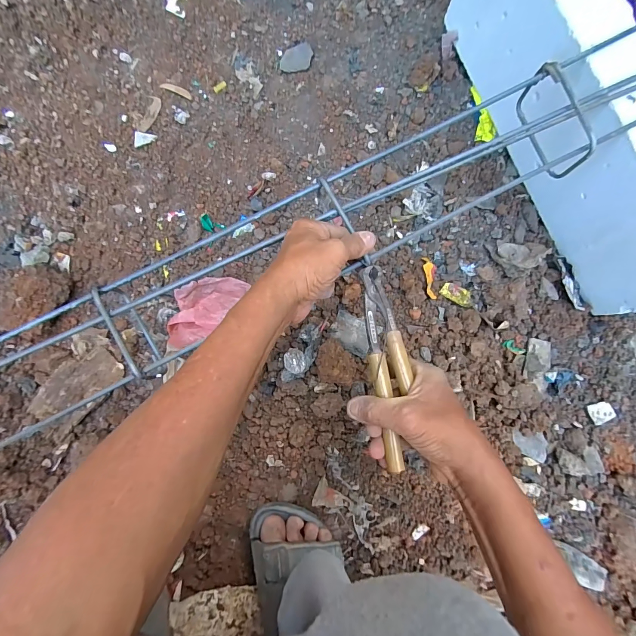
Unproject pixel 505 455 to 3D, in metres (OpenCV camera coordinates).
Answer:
(0.300, 0.220, 0.545)

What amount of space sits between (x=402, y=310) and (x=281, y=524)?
1.248 ft

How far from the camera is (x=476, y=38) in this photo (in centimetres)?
57.5

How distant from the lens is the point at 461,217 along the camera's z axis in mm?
590

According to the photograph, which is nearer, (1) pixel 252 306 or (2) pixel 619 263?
(1) pixel 252 306

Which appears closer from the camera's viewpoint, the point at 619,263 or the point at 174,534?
the point at 174,534

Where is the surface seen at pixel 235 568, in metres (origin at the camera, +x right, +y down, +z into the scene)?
(-0.128, 0.386, 0.526)

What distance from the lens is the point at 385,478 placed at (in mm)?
531

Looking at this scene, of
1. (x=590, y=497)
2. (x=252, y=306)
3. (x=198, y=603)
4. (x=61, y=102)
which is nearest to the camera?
(x=252, y=306)

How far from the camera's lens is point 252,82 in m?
0.629

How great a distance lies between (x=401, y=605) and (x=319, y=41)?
804mm

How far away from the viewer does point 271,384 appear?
55.8cm

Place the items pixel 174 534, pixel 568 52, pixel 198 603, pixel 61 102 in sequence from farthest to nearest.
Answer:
pixel 61 102 → pixel 198 603 → pixel 568 52 → pixel 174 534

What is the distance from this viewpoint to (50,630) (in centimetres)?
15.8

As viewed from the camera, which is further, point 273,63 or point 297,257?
point 273,63

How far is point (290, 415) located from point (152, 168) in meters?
0.505

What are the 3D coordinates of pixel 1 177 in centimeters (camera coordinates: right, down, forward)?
(-57.0, -25.3, 61.3)

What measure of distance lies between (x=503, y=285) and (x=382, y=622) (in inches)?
21.27

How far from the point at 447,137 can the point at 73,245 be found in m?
0.704

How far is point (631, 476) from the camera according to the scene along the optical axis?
0.566 meters

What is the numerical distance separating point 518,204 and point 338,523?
24.49 inches

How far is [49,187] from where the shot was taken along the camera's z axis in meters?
0.606

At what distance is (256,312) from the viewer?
29.0 cm
